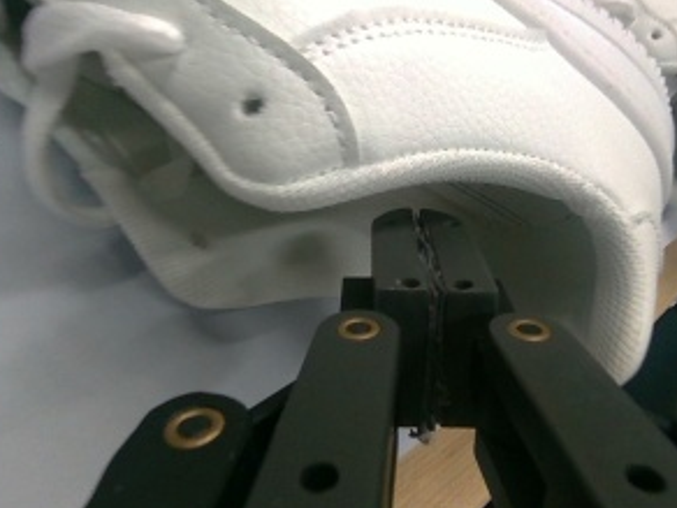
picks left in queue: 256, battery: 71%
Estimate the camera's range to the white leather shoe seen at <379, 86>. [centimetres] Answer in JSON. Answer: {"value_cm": 9.3}
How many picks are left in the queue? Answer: There are 256 picks left in the queue.
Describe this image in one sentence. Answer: A black gripper with closed jaws is at the opening of a white sneaker lying on a pale surface, with a bit of wood-look surface visible below.
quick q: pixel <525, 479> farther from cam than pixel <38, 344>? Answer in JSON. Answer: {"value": false}
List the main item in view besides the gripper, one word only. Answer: Shoe
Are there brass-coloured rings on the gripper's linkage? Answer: Yes, several of them.
